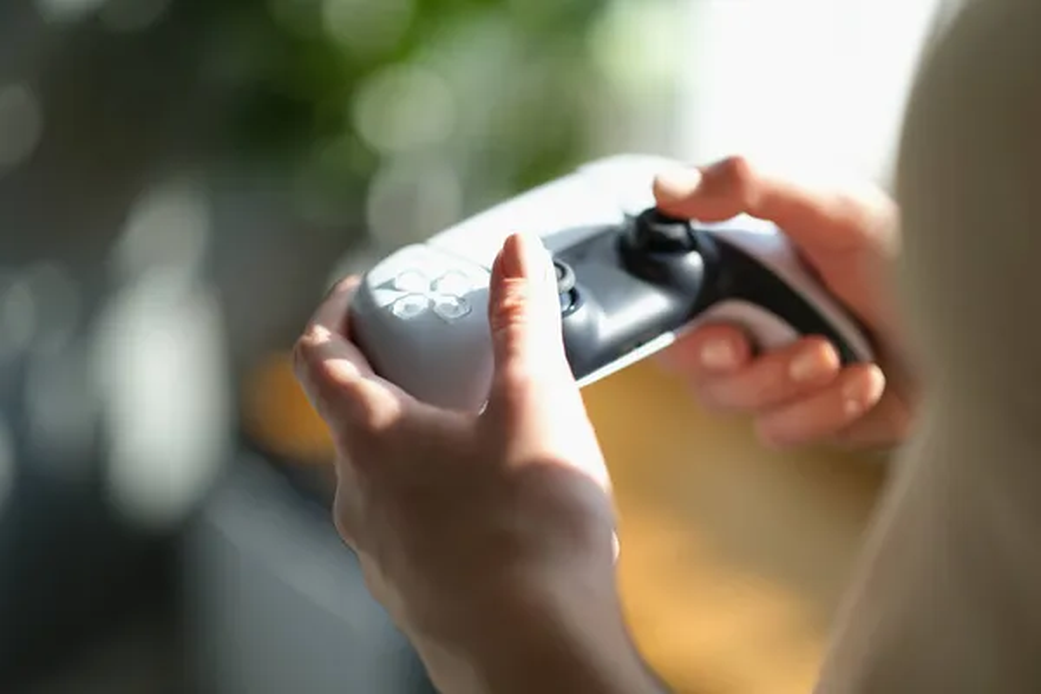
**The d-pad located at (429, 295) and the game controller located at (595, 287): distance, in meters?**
Roughly 0.046 metres in a straight line.

